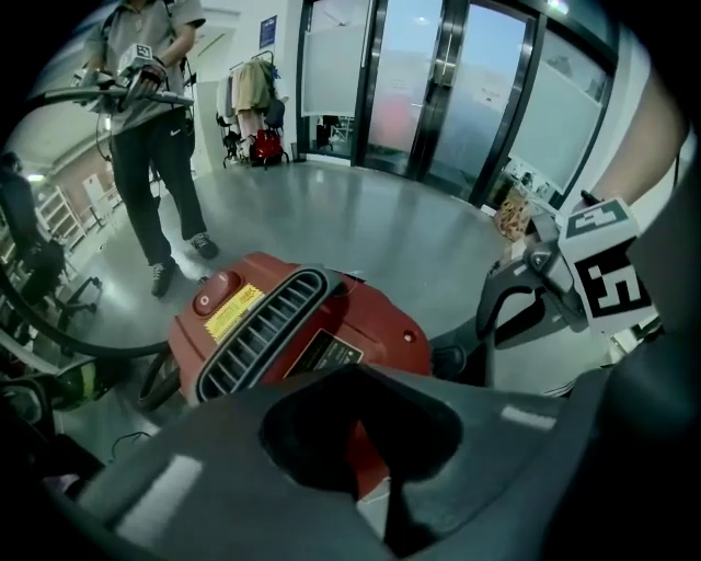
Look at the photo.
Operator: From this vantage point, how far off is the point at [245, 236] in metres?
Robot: The point at [245, 236] sits about 0.891 meters away.
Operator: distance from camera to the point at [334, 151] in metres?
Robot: It's about 1.891 meters away.
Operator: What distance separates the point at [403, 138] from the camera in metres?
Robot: The depth is 1.424 meters.
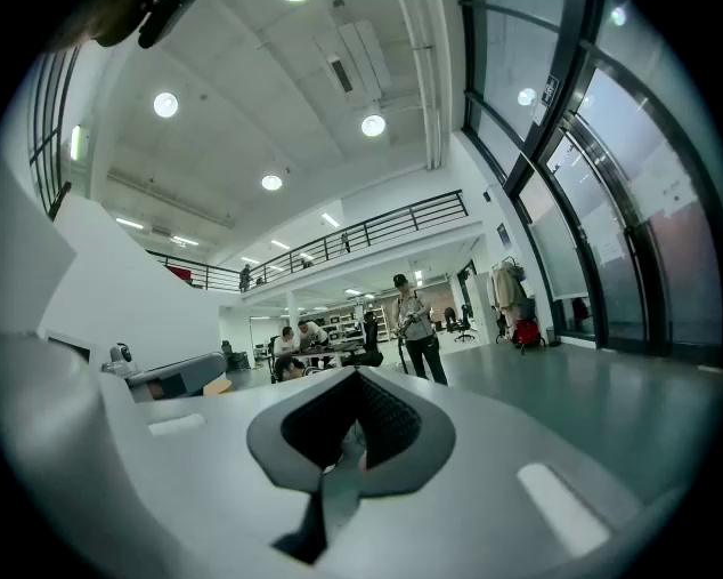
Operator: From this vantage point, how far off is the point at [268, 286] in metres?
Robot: The point at [268, 286] sits about 4.831 meters away.
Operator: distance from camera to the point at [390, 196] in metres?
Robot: It's about 4.125 meters away.
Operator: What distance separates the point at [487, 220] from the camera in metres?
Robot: The depth is 2.772 meters.
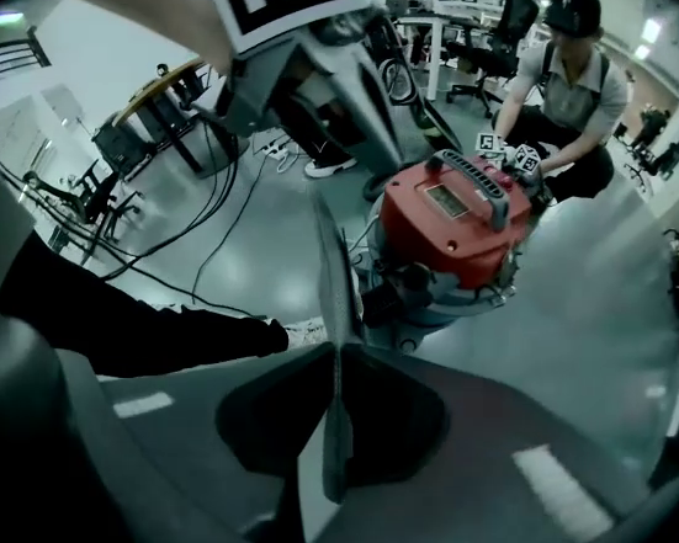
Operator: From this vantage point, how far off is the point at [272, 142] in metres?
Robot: The point at [272, 142] sits about 1.046 meters away.
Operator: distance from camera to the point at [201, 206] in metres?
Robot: It's about 0.980 meters away.
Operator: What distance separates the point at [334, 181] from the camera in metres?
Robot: The depth is 0.840 meters.
